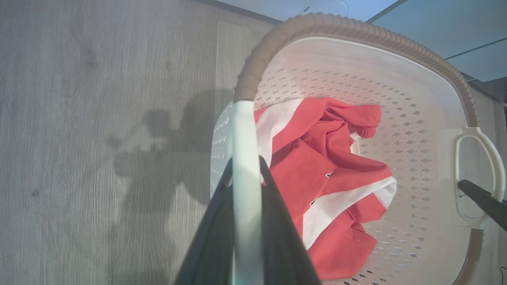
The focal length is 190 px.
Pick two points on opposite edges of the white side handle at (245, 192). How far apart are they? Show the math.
Physical size ≈ 1.0 cm
Edge pixels: (233, 192), (261, 192)
Size in pixels = 261 − 233 = 28 px
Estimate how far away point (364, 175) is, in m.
0.186
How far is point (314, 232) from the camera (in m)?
0.205
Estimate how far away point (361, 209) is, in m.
0.211
